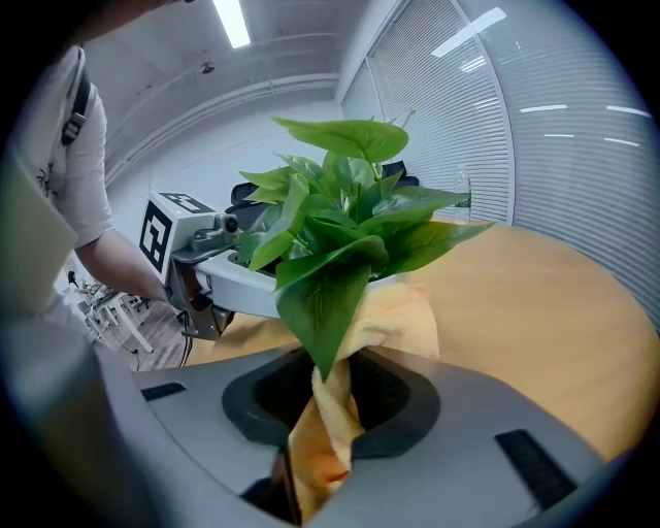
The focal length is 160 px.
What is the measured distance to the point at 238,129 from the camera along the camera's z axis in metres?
1.901

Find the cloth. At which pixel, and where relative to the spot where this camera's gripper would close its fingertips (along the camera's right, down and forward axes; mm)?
[397,308], offset (53, -21, -2)

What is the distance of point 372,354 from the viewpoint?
0.084 metres

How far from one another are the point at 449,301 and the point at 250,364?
0.766 feet

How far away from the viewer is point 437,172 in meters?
0.871

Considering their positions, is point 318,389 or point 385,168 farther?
point 385,168

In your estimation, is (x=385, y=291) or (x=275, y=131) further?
(x=275, y=131)

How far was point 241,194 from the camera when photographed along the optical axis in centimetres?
110.1

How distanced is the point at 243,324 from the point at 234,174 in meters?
2.935

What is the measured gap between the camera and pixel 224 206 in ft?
7.605

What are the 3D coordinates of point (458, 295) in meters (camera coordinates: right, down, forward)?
(0.182, 0.046, 0.188)

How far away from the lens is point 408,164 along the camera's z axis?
3.660 ft

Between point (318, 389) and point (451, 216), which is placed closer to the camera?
point (318, 389)

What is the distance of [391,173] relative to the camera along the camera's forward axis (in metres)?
1.191

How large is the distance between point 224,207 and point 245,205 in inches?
68.43

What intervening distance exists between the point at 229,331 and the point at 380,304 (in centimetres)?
23.5

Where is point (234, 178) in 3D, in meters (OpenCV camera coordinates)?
(-1.652, -1.432, 2.191)

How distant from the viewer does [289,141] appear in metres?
2.115
